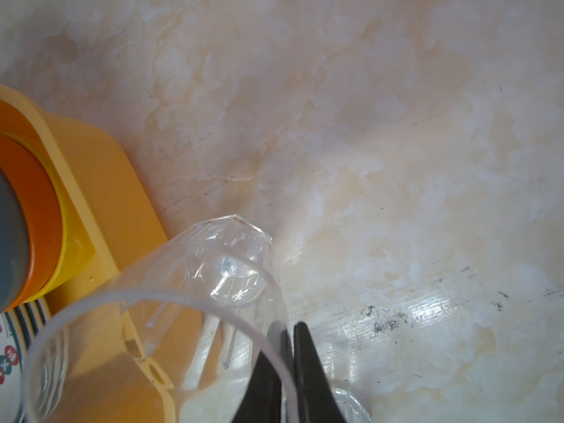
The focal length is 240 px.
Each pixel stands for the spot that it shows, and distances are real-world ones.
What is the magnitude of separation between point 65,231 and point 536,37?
12.38 inches

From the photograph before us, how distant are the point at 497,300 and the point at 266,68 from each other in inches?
8.90

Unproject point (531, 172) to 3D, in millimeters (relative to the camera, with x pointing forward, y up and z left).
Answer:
(149, 24, -162)

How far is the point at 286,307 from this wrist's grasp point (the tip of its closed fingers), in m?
0.104

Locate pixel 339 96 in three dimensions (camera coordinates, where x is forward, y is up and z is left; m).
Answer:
(0.166, 0.078, -0.041)

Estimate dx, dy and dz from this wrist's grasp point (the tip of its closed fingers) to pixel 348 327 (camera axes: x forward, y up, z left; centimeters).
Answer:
(9.3, -3.9, -5.1)

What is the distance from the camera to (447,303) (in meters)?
0.171

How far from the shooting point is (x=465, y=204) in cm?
15.9

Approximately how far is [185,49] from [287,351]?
209mm

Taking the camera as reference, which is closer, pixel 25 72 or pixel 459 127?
pixel 459 127

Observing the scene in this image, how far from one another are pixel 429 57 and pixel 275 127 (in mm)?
112

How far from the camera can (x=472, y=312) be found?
6.64 inches

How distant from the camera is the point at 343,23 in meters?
0.158

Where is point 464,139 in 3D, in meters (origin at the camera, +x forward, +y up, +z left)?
(0.154, 0.046, -0.122)

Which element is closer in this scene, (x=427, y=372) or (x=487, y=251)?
(x=487, y=251)

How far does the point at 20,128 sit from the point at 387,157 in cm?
24.4

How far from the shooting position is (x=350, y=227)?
0.583ft

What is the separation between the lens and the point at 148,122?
20.0cm

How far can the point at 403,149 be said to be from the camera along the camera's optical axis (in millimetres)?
162

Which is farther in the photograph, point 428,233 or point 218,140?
point 218,140

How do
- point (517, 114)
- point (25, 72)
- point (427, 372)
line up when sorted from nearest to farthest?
point (517, 114)
point (427, 372)
point (25, 72)

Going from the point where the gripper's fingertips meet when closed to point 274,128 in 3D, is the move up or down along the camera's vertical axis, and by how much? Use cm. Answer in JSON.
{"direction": "up", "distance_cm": 10.6}

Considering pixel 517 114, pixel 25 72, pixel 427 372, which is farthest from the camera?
pixel 25 72

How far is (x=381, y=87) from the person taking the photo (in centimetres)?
16.0

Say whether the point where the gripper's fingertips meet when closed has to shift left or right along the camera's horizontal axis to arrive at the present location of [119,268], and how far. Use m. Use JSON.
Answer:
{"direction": "left", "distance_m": 0.093}

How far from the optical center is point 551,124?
143 mm

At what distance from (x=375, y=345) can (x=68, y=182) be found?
228 mm
